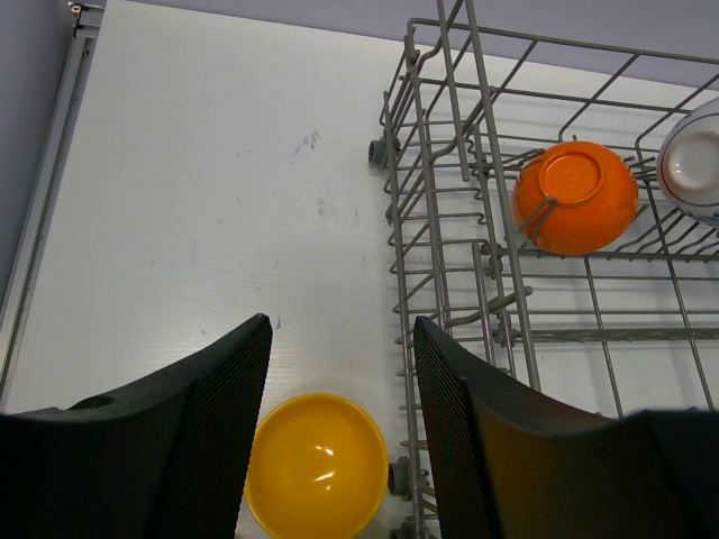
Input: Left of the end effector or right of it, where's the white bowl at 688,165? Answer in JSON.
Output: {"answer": "right"}
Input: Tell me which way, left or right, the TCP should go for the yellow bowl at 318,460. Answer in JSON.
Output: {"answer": "left"}
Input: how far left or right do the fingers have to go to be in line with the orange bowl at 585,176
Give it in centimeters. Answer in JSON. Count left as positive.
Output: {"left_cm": -21.0}
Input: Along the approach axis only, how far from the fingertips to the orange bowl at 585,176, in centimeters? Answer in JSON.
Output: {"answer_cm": 24.0}
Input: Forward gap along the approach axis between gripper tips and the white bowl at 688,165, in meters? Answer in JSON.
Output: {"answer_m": 0.230}
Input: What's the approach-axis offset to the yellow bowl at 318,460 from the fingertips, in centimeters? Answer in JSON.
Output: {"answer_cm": 3.1}
